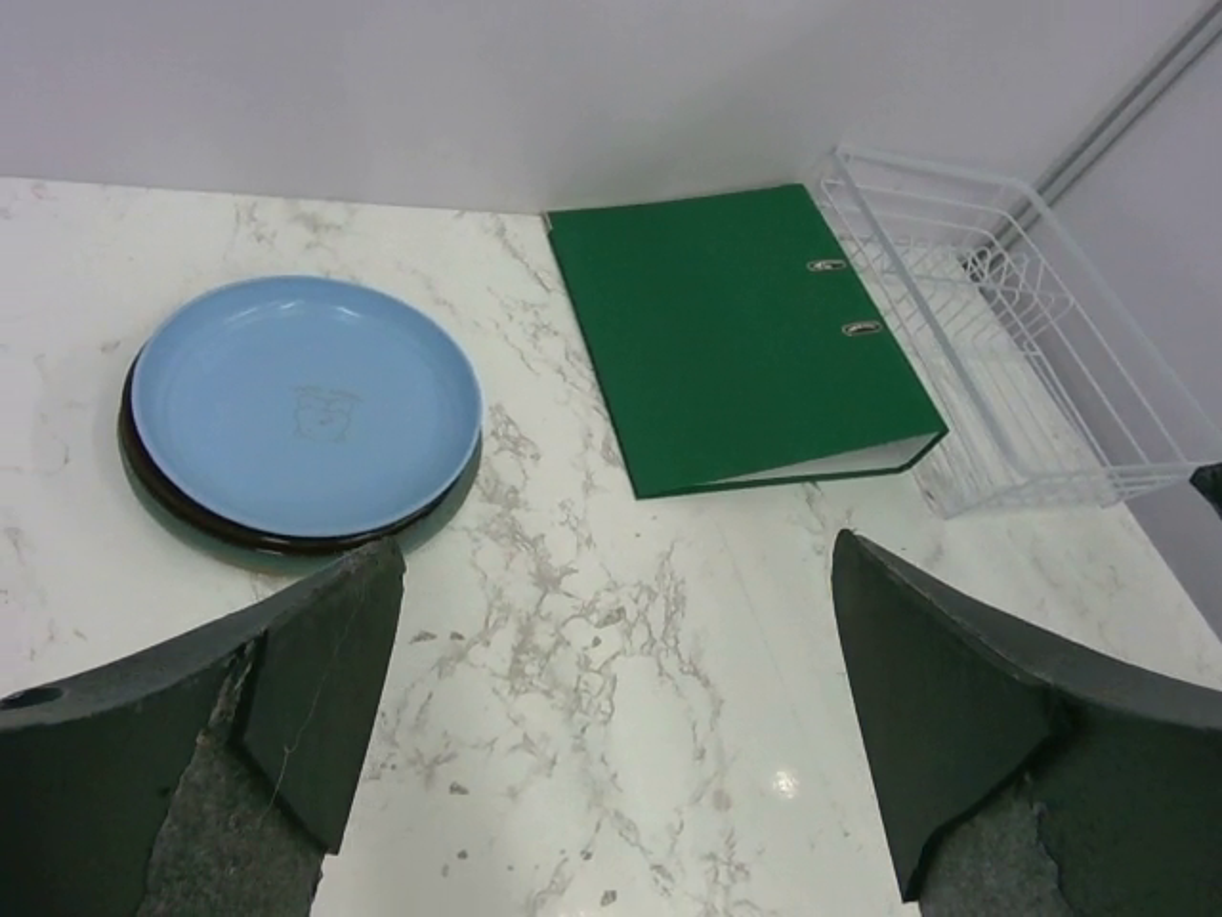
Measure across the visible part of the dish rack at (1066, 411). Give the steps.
Physical size ≈ 40.3 cm
Edge pixels: (963, 168), (1087, 505)
Size in pixels = √((1087 - 963)² + (505 - 168)²) = 359 px
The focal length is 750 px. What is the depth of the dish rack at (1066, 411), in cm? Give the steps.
Depth = focal length × physical size / size in pixels = 750 × 40.3 / 359 = 84.2 cm
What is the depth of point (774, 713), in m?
0.518
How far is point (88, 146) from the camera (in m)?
0.534
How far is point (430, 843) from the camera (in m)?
0.402
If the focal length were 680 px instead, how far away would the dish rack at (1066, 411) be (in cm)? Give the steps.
Depth = focal length × physical size / size in pixels = 680 × 40.3 / 359 = 76.3 cm
